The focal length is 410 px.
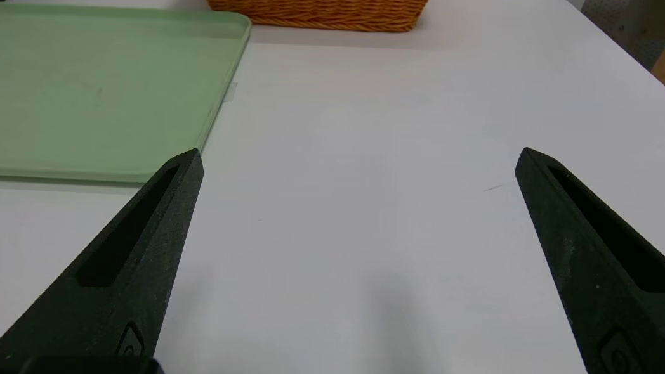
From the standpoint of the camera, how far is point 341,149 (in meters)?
0.29

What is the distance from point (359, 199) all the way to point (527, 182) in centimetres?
14.7

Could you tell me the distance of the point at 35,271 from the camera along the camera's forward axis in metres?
0.21

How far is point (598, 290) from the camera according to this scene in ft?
0.27

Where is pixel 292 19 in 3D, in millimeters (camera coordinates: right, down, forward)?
(-44, -182, 442)

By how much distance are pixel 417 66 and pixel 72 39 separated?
338 millimetres

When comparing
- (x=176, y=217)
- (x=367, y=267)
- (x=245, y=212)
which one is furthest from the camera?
(x=245, y=212)

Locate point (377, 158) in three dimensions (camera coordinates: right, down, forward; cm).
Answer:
(3.1, -2.0, 28.7)

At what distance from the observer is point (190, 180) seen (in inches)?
4.28

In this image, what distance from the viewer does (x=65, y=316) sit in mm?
65

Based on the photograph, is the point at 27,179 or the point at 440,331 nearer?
the point at 440,331

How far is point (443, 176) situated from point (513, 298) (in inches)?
3.68

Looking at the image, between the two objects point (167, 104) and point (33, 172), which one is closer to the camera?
point (33, 172)

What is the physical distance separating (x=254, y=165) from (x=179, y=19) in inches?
10.23

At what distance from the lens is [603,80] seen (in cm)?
38.8

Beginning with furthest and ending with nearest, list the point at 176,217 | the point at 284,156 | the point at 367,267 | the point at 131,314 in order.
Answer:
the point at 284,156 > the point at 367,267 > the point at 176,217 > the point at 131,314

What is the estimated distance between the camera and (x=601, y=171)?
11.35 inches

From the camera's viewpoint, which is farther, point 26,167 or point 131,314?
point 26,167

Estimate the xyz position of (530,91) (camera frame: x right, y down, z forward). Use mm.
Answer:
(175, -85, 366)

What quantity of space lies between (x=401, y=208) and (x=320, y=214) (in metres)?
0.05

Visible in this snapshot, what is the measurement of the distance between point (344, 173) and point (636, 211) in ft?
0.61

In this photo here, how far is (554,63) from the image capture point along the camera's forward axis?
409 millimetres

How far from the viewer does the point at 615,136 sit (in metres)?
0.32
